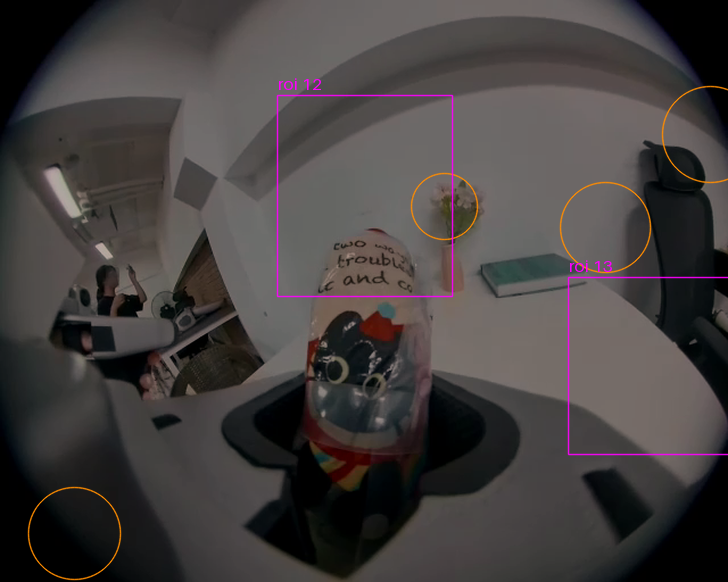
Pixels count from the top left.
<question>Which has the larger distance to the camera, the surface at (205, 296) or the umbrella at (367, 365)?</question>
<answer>The surface at (205, 296)</answer>
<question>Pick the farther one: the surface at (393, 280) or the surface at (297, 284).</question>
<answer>The surface at (297, 284)</answer>
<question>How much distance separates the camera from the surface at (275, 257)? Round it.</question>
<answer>About 88 centimetres</answer>
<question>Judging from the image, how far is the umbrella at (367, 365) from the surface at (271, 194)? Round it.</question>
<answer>About 96 centimetres</answer>
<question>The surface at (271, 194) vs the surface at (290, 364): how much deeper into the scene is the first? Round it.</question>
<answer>About 39 centimetres</answer>
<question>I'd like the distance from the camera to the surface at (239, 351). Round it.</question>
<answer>About 78 centimetres</answer>
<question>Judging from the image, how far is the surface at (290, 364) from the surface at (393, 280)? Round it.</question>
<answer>About 37 centimetres</answer>
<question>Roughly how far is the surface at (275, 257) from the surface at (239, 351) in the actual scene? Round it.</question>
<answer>About 56 centimetres</answer>
